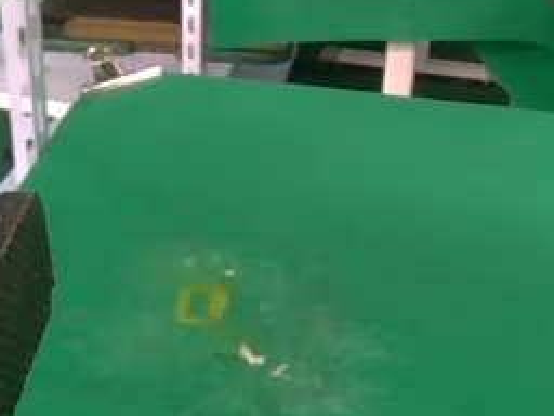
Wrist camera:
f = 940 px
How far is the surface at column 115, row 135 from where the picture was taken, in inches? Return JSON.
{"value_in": 29.1}

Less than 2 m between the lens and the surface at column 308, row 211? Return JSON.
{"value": true}

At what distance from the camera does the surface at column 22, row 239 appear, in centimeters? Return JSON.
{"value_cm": 14.3}

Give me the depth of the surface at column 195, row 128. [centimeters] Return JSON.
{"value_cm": 75.5}

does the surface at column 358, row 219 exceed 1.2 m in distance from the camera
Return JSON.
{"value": false}

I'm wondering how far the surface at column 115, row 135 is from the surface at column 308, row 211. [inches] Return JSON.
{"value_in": 6.8}

